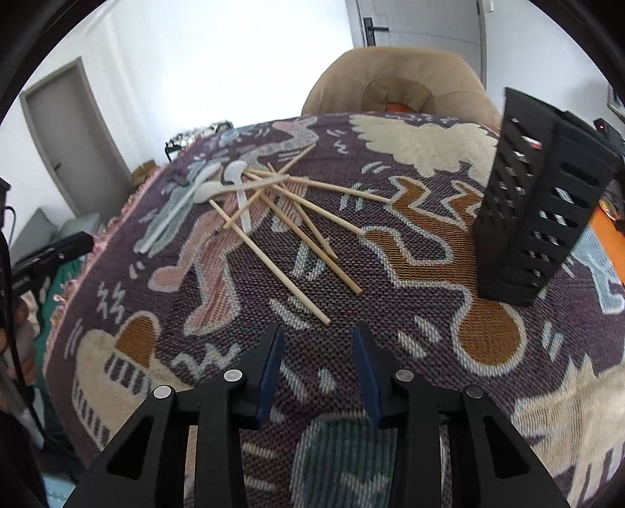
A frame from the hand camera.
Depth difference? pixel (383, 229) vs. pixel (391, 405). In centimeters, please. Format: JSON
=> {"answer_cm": 12.0}
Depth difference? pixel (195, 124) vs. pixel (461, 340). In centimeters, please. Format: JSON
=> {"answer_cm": 148.0}
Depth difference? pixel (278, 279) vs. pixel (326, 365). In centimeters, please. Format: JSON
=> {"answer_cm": 4.4}
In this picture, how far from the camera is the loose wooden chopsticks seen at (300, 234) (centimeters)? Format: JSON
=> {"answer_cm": 19.0}
